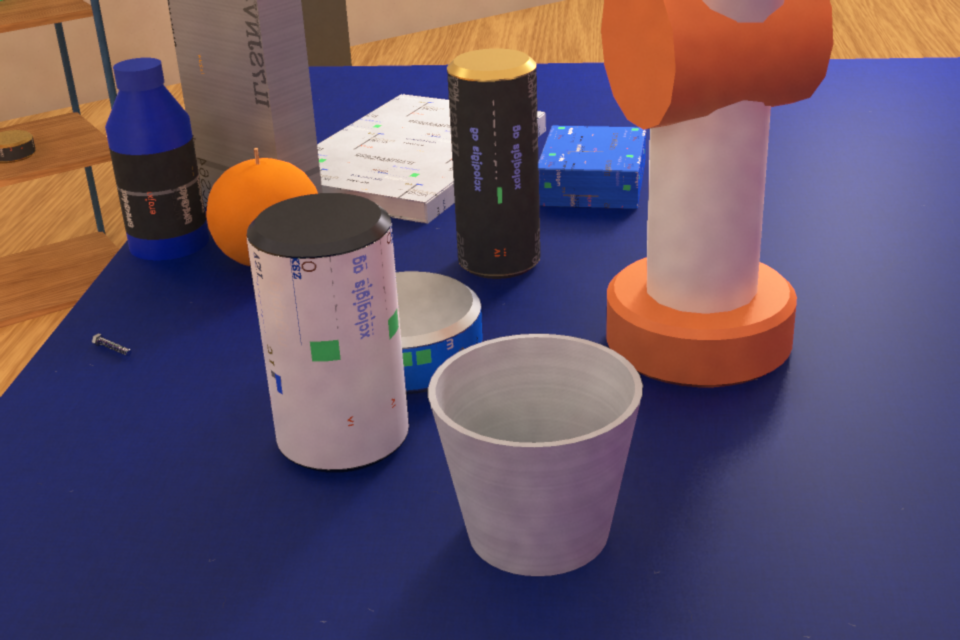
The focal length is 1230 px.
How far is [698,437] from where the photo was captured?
23.91 inches

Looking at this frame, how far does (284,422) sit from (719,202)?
0.241 m

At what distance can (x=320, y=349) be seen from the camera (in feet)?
1.825

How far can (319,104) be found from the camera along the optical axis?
1.086m

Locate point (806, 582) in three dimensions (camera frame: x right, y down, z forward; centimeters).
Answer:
(13.6, 10.9, 51.1)

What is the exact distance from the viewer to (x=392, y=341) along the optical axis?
22.74 inches

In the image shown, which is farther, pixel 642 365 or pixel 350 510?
pixel 642 365

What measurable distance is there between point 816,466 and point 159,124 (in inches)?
17.91

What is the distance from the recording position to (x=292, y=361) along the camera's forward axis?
56.3 centimetres

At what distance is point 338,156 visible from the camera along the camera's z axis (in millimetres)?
926

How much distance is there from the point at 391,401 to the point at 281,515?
74mm

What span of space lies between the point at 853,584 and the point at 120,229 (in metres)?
2.304

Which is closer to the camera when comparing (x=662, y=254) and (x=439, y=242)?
(x=662, y=254)

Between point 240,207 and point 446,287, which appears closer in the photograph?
point 446,287

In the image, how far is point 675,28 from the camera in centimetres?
55.7

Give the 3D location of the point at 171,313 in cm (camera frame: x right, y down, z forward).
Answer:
(-18.8, -0.4, 74.8)

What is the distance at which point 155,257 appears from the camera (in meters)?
0.814
